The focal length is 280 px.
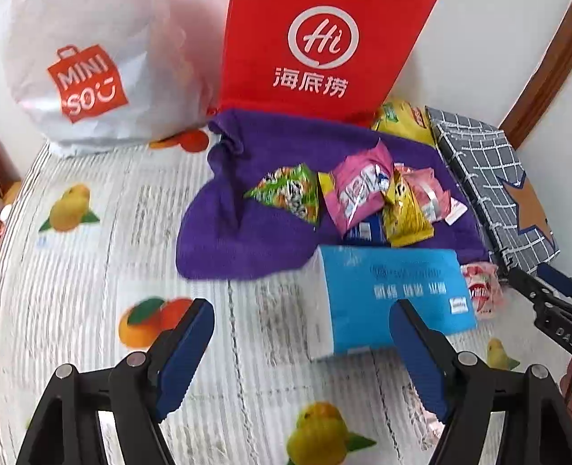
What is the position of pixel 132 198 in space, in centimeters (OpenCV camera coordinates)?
(-17.2, -3.7, 27.4)

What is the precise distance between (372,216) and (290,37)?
23.0 centimetres

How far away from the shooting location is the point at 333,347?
180 millimetres

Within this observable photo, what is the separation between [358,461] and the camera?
0.170m

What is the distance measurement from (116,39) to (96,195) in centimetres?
17.4

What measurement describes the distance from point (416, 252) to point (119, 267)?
280 millimetres

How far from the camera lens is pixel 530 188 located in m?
0.410

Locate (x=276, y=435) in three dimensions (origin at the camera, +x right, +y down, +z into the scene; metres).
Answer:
(-0.010, 0.163, 0.180)

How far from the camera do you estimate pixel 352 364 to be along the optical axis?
226mm

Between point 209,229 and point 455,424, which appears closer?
point 455,424

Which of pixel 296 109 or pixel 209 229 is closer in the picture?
pixel 209 229

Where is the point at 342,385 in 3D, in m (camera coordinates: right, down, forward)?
(0.048, 0.135, 0.213)

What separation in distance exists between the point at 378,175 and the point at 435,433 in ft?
0.901

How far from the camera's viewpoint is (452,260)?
24.1 centimetres

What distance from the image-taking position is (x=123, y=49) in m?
0.192

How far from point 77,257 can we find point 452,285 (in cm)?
37.0

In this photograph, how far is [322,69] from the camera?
0.985 feet

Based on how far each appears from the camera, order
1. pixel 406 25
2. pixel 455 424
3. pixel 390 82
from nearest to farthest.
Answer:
1. pixel 455 424
2. pixel 406 25
3. pixel 390 82

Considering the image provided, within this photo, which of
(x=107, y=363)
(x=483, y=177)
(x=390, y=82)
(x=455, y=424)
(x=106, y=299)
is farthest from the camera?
(x=483, y=177)

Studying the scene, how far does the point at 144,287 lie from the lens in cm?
22.7

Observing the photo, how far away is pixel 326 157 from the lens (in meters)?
0.369

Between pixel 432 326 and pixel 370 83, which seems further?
pixel 370 83

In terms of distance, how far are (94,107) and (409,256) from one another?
1.211 feet
